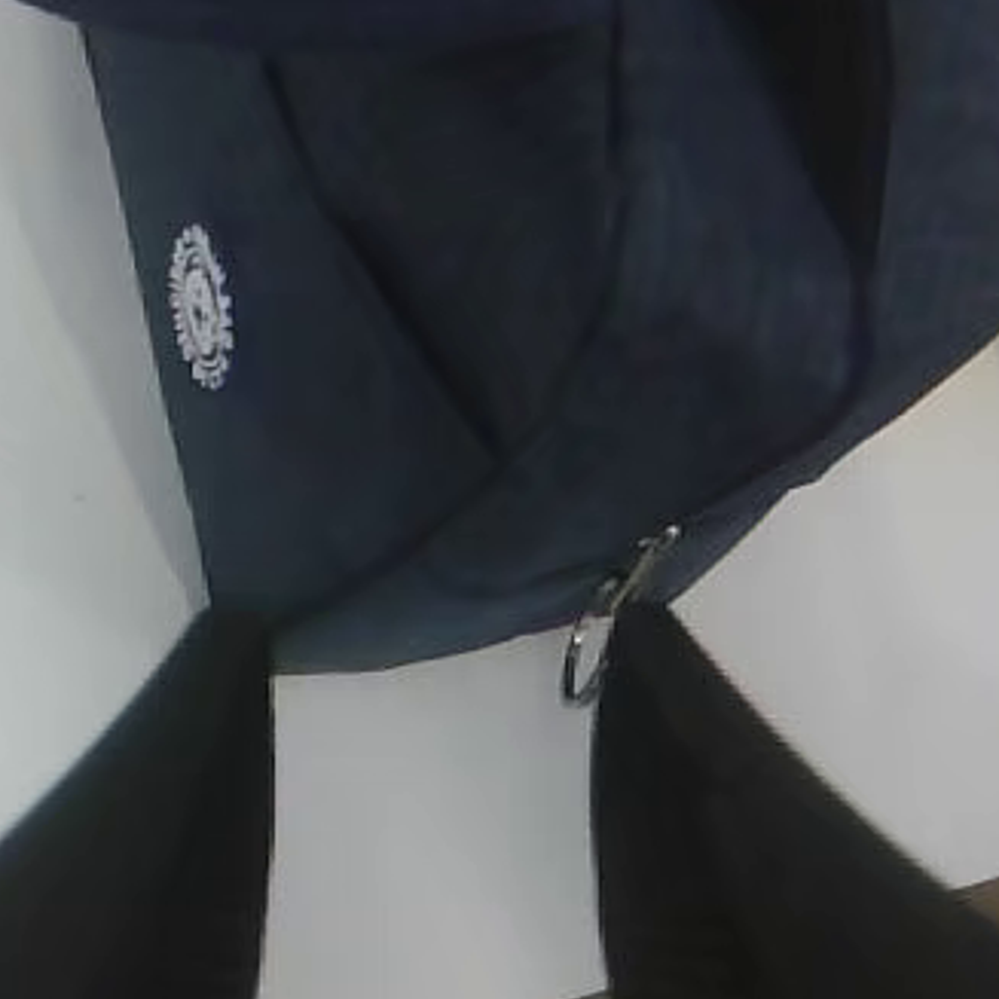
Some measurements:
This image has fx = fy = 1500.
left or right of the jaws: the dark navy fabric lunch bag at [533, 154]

Right

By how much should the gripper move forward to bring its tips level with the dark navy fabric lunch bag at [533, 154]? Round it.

4 inches

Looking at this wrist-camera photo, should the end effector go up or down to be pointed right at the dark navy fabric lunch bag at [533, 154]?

Up

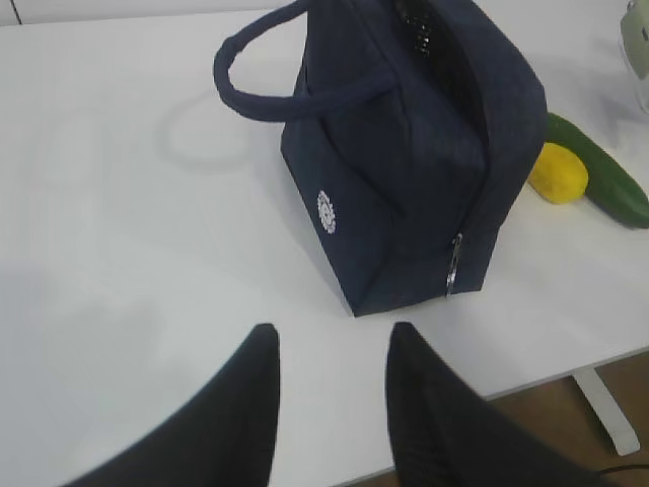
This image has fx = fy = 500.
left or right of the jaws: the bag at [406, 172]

Right

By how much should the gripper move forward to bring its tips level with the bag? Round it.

7 inches

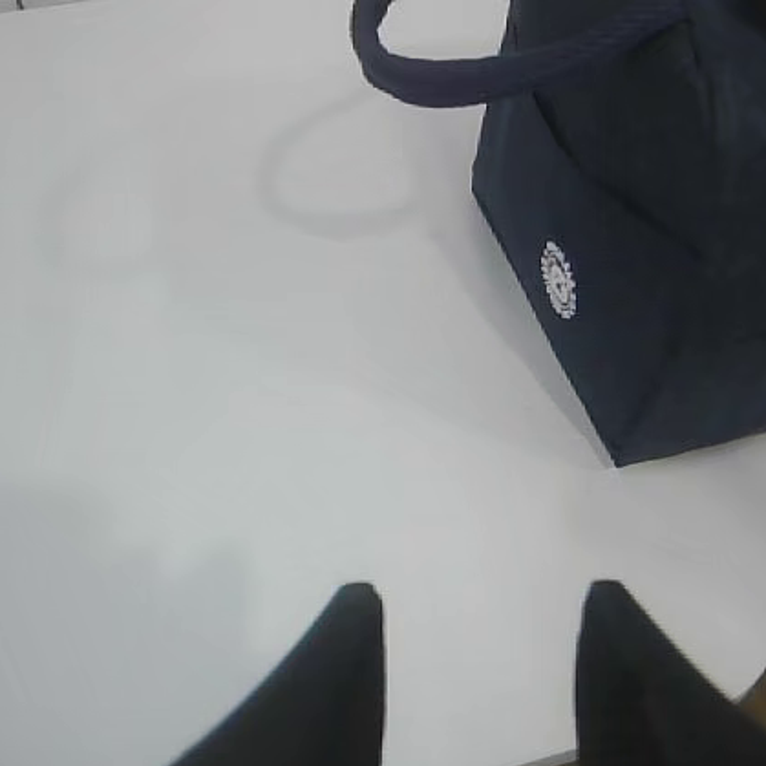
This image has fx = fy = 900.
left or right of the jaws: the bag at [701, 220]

Right

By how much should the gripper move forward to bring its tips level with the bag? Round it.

8 inches

